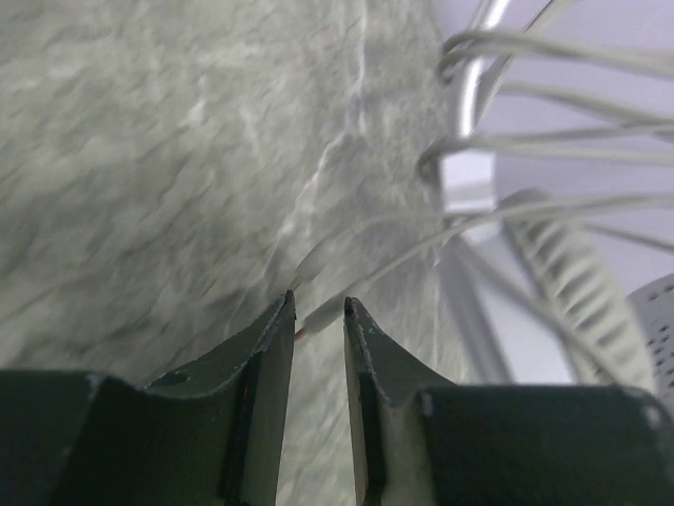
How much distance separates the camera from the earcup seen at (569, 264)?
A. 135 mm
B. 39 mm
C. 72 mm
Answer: A
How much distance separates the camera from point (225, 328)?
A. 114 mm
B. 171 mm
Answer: B
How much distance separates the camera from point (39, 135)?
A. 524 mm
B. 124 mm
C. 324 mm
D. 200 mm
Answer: B
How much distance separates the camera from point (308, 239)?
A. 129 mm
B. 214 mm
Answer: B
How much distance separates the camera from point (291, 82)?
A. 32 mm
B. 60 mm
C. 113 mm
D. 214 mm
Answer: D
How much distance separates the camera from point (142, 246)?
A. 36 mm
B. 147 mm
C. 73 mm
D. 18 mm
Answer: B
